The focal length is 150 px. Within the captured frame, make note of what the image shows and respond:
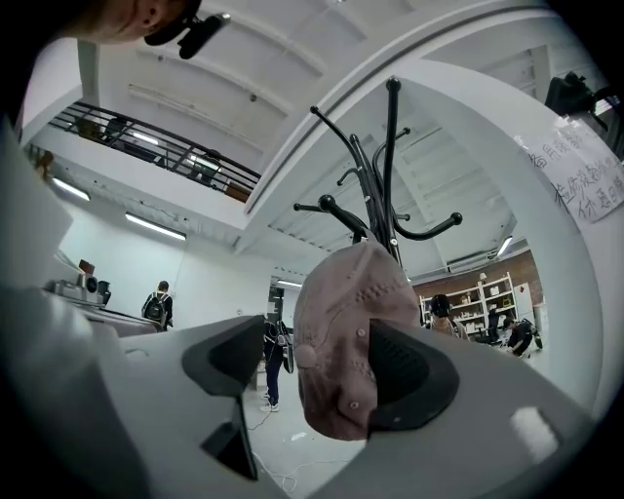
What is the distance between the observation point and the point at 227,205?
6.387 feet

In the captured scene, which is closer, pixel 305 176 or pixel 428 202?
pixel 305 176

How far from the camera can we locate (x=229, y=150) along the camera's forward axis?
11.705ft

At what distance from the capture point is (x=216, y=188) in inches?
87.60

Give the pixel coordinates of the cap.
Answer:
(350, 352)

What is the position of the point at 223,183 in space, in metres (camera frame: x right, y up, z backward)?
(-1.585, 1.131, -2.236)

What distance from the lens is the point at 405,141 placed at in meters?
1.020

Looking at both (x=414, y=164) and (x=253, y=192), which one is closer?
(x=414, y=164)

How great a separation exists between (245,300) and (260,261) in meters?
0.924

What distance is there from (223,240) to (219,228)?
83.5 centimetres

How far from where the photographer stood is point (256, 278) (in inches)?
120.34

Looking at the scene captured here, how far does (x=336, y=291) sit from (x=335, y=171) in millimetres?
1528

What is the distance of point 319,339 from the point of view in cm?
10.8

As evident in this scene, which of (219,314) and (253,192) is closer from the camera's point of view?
(253,192)

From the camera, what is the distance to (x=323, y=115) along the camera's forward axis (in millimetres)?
297

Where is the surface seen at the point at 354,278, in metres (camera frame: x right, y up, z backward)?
(0.034, -0.026, -0.119)

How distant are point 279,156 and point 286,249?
2.030 metres

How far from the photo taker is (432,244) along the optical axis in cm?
235.2
